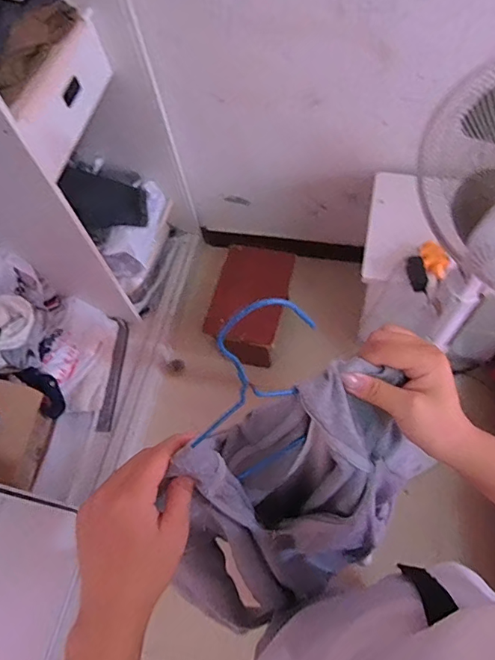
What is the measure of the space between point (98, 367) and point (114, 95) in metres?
0.835

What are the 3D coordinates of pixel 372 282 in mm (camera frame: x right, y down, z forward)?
(342, -129, 1270)

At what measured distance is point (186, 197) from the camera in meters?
1.697

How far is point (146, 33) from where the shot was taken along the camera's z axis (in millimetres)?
1188

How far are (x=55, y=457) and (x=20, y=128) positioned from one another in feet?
3.046

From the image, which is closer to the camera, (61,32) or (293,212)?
(61,32)

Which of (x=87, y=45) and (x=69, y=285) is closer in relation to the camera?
(x=87, y=45)

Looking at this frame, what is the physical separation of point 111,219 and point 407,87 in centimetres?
91.3

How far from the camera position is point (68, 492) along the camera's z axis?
1434 mm

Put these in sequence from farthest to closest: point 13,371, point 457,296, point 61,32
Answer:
point 13,371 → point 61,32 → point 457,296

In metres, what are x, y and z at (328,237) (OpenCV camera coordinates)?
(0.296, -0.337, 1.697)

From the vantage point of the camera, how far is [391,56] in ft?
3.690

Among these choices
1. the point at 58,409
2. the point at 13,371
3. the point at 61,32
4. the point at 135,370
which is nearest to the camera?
the point at 61,32

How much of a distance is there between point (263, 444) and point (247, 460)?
0.023 m

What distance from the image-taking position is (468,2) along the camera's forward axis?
98.6 centimetres

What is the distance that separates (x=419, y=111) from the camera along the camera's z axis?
4.044ft

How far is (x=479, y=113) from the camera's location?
668 millimetres

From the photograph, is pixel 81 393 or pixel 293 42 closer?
pixel 293 42

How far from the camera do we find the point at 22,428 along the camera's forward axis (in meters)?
1.231

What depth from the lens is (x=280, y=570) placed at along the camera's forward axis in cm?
58.8

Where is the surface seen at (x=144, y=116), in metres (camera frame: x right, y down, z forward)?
(-0.306, -0.638, 1.416)

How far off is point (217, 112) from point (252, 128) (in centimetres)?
11.3

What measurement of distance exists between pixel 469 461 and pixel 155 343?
139.7 cm
